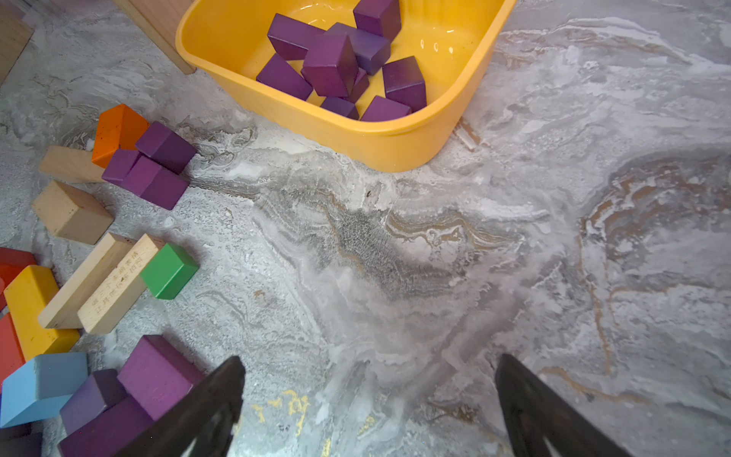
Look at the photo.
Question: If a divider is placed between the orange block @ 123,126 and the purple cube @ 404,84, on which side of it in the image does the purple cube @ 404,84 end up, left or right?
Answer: right

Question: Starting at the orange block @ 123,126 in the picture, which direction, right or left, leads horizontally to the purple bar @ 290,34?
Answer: right

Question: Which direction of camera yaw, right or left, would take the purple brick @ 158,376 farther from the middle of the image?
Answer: right

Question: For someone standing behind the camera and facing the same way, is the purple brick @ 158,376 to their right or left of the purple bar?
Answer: left

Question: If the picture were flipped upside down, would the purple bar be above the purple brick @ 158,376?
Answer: no

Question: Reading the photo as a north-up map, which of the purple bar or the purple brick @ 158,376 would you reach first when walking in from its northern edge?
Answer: the purple bar

